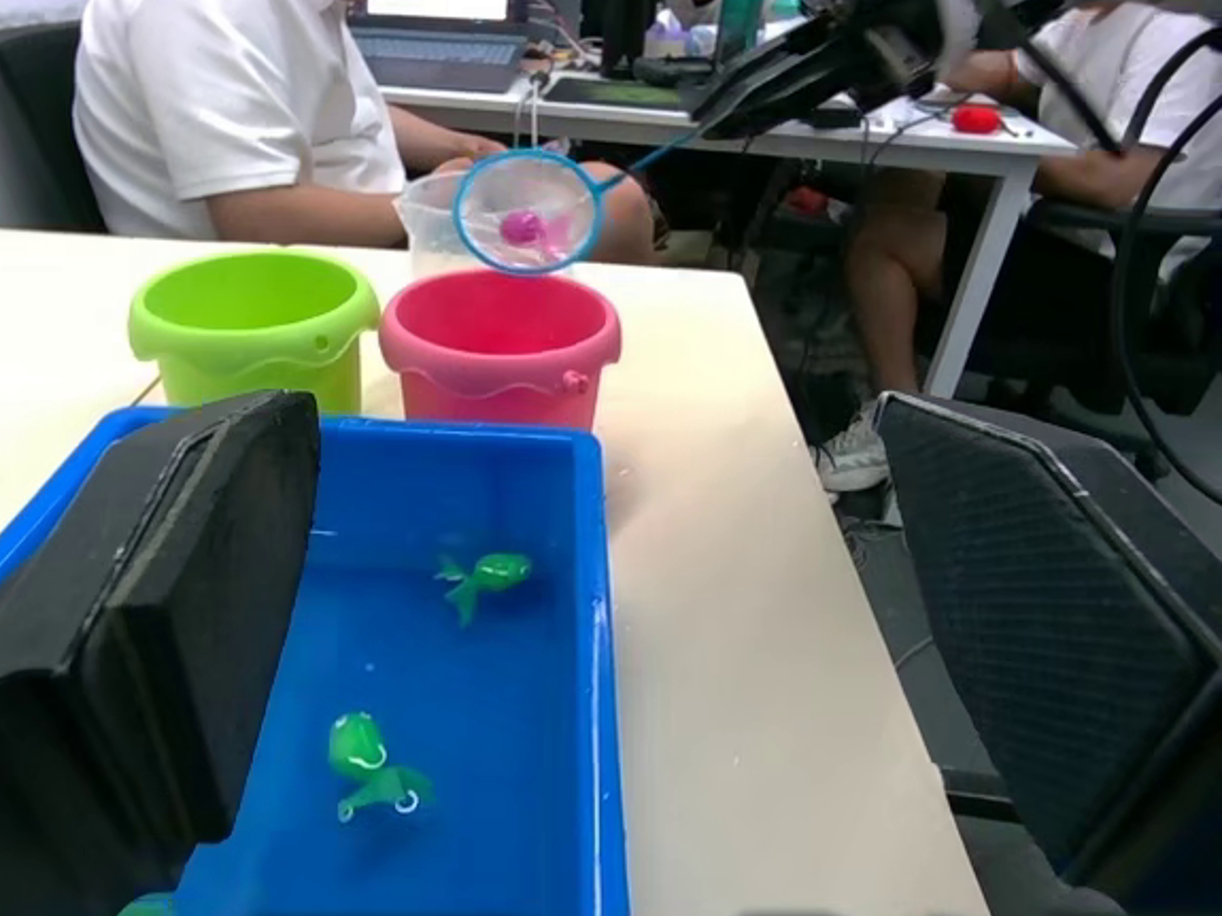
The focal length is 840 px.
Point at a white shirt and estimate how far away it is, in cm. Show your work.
Location: (224, 69)
Edges: (76, 112), (354, 44)
Apparent span = √((354 - 76)² + (112 - 44)²) = 286 px
Physical span ≈ 31.0 cm
Depth = focal length · physical span / apparent span = 840 · 31.0 / 286 = 91.0 cm
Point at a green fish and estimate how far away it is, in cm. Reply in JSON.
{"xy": [502, 572], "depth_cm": 34.0}
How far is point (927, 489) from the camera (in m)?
0.09
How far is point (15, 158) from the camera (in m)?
0.92
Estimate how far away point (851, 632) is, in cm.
36.3
